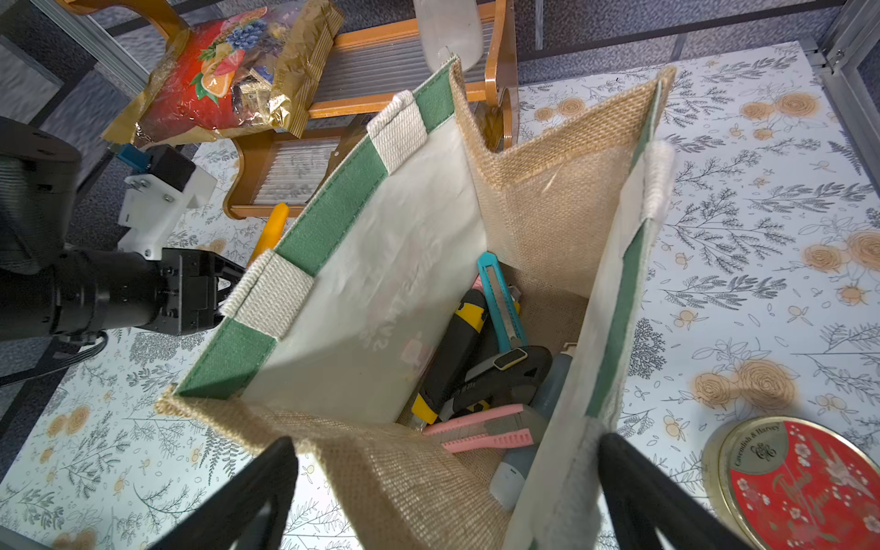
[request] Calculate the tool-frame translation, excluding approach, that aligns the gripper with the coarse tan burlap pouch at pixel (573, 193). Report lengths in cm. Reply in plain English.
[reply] The sideways and vertical offset from the gripper's axis to the coarse tan burlap pouch at pixel (573, 193) is 8.5 centimeters to the right and 4.2 centimeters up.
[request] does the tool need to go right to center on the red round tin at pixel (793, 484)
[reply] yes
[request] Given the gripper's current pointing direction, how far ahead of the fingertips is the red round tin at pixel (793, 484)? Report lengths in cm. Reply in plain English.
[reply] The forward distance from the fingertips along the gripper's pointing direction to the red round tin at pixel (793, 484) is 7.6 centimeters.
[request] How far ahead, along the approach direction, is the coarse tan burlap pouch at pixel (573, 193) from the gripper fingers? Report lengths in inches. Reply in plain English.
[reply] The axial distance from the jaws to the coarse tan burlap pouch at pixel (573, 193) is 5.8 inches.
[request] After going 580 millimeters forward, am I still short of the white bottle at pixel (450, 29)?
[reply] no
